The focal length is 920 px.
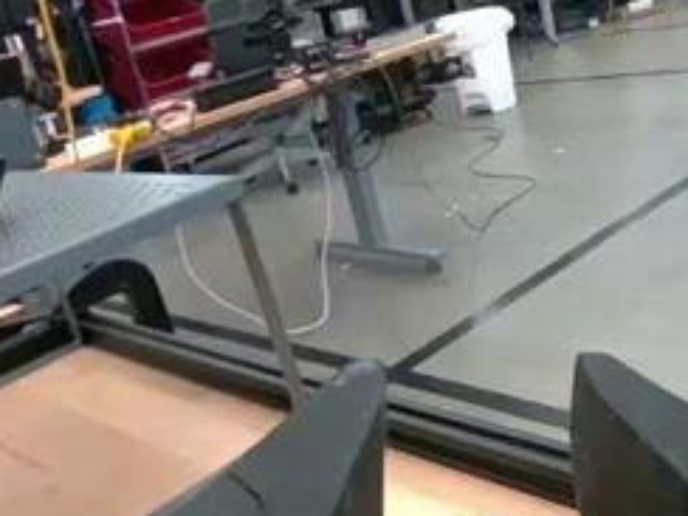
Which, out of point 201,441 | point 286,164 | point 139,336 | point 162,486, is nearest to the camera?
point 162,486

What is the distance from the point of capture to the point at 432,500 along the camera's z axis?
435 millimetres

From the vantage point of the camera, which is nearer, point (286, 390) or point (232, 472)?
point (232, 472)

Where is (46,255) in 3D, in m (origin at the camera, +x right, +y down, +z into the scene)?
(-0.140, -0.002, 0.437)

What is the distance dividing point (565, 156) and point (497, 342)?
176.0 centimetres

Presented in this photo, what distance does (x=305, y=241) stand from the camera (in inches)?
145.37

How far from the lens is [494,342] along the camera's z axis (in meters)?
2.54

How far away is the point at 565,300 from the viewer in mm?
2686

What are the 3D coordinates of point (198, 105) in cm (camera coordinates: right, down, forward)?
(-42.4, -44.8, 268.7)

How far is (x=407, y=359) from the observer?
8.378ft

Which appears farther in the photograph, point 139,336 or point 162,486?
point 139,336

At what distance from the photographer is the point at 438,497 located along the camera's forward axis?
0.44m

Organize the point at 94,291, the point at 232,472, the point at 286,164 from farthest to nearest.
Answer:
the point at 286,164, the point at 94,291, the point at 232,472

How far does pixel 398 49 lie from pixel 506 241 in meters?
0.79

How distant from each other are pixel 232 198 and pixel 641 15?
18.696ft

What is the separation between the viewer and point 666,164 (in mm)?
3576

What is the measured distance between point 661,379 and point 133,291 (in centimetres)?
163.1

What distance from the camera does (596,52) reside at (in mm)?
5335

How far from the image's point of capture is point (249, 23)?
3.45m

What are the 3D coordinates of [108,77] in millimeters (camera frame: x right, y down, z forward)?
(-1214, -936, 4740)

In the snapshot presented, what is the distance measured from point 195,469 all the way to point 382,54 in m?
2.51

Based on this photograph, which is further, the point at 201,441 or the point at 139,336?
the point at 139,336

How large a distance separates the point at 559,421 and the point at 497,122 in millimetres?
2928
